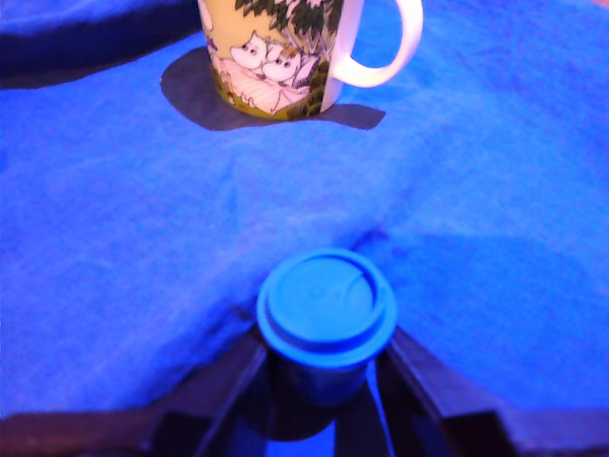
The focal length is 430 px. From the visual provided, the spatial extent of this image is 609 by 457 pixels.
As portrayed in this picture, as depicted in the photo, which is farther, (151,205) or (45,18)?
(45,18)

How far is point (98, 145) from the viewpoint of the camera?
19.1 centimetres

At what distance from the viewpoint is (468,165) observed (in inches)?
8.16

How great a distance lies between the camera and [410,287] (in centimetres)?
16.2

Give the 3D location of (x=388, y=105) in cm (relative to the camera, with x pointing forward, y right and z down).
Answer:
(22.4, 4.2, -6.6)

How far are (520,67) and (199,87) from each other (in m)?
0.182

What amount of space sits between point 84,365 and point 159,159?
9.6 centimetres

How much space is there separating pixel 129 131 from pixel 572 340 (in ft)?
0.660

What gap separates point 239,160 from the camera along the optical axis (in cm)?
18.9

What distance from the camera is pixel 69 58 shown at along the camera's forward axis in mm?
213

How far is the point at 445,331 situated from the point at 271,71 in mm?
133

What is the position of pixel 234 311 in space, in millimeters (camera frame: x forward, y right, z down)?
(133, -23, 25)

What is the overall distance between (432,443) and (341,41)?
0.558ft

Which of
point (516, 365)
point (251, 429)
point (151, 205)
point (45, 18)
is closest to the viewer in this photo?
point (251, 429)

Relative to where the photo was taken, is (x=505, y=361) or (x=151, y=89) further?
(x=151, y=89)

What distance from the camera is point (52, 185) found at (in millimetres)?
172

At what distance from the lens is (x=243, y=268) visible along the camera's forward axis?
13.9 centimetres

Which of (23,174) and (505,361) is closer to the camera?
(505,361)

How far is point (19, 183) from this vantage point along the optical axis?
17.2cm

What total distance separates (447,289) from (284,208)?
7.0 centimetres

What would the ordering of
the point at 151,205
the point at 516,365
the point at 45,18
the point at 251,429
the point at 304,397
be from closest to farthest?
1. the point at 251,429
2. the point at 304,397
3. the point at 516,365
4. the point at 151,205
5. the point at 45,18

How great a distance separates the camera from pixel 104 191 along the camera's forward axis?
6.74 inches

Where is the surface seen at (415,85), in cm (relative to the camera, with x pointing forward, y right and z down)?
(24.0, 6.0, -8.2)
